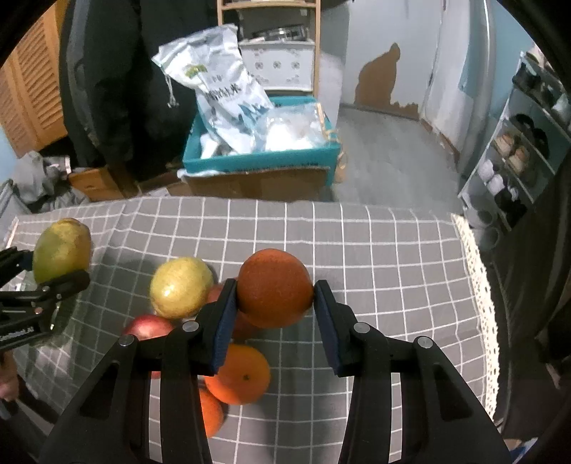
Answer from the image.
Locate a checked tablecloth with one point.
(375, 250)
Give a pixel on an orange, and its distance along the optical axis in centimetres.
(275, 287), 9.9 centimetres
